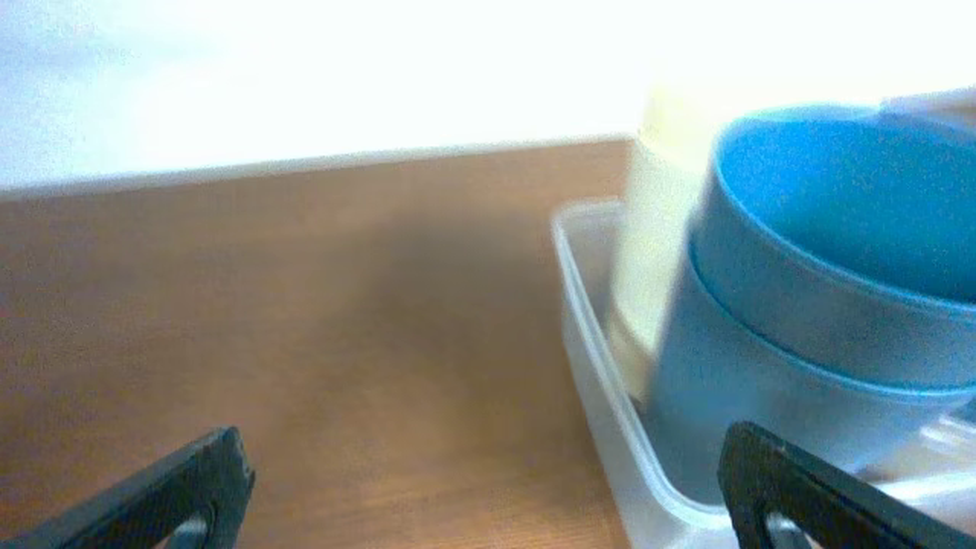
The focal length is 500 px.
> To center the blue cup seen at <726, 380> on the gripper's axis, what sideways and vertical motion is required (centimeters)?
7.4 centimetres right, then 2.4 centimetres down
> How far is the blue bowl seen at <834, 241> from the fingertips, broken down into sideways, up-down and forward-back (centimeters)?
12.9 centimetres right, then 0.3 centimetres up, then 9.9 centimetres forward
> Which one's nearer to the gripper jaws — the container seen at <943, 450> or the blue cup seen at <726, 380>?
The blue cup
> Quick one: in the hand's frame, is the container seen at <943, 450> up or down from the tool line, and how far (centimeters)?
9.3 centimetres down
